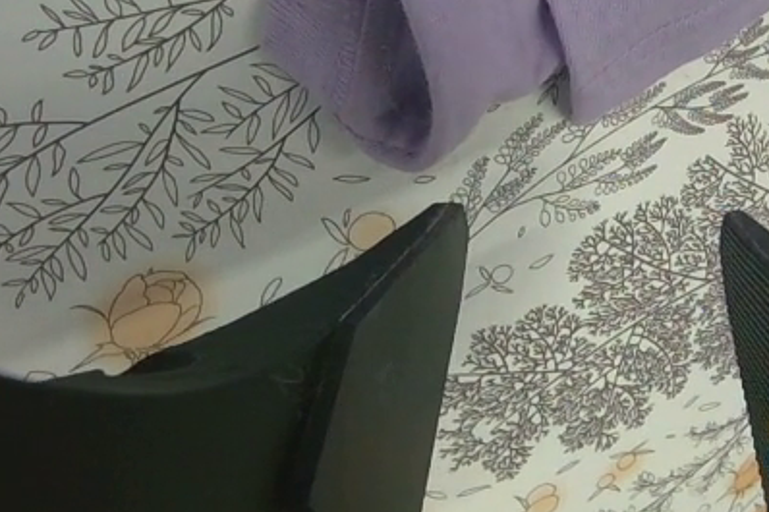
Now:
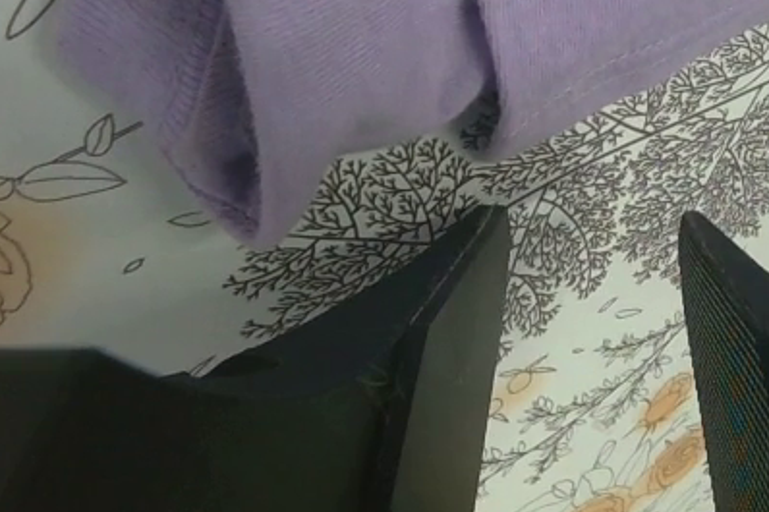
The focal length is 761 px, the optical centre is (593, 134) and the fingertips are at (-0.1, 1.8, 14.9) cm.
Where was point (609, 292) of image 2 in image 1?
[691, 392]
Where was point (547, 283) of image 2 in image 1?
[642, 389]
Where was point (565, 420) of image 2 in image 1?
[665, 488]
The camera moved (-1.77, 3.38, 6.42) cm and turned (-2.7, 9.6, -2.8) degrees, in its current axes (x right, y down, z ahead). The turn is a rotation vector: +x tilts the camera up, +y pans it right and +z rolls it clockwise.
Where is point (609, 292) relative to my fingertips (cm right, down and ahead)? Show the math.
Same point in image 1: (691, 392)
Lens distortion: small
Corrected for the turn = (691, 392) rotated by (2.7, -9.6, 2.8) degrees = (551, 352)
Parallax in y = 352 − 292 = 60 px
Pixels from centre = 352 − 134 = 218 px
Depth = (focal length × move down − pixels from centre × move ahead) / parallax = (761 × 3.38 − 218 × 6.42) / 60 = (2572.18 − 1399.56) / 60 = 1172.62 / 60 = 19.5 cm
Right of the camera = (x − centre x) × depth / focal length = (609 − 593) × 19.5 / 761 = 0.4 cm
Down from the camera = (y − centre y) × depth / focal length = (292 − 134) × 19.5 / 761 = 4.0 cm
From the fingertips = (right, down, depth) − fingertips = (0.4, 4.0, 19.5) − (-0.1, 1.8, 14.9) = (0.5, 2.2, 4.6) cm
Between the fingers? no
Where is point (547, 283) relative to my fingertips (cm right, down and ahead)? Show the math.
Same point in image 1: (642, 389)
Lens distortion: small
Corrected for the turn = (642, 389) rotated by (2.7, -9.6, 2.8) degrees = (503, 350)
Parallax in y = 350 − 283 = 67 px
Pixels from centre = 350 − 134 = 216 px
Depth = (focal length × move down − pixels from centre × move ahead) / parallax = (761 × 3.38 − 216 × 6.42) / 67 = (2572.18 − 1386.72) / 67 = 1185.46 / 67 = 17.7 cm
Right of the camera = (x − centre x) × depth / focal length = (547 − 593) × 17.7 / 761 = -1.1 cm
Down from the camera = (y − centre y) × depth / focal length = (283 − 134) × 17.7 / 761 = 3.5 cm
From the fingertips = (right, down, depth) − fingertips = (-1.1, 3.5, 17.7) − (-0.1, 1.8, 14.9) = (-1.0, 1.7, 2.8) cm
Between the fingers? no
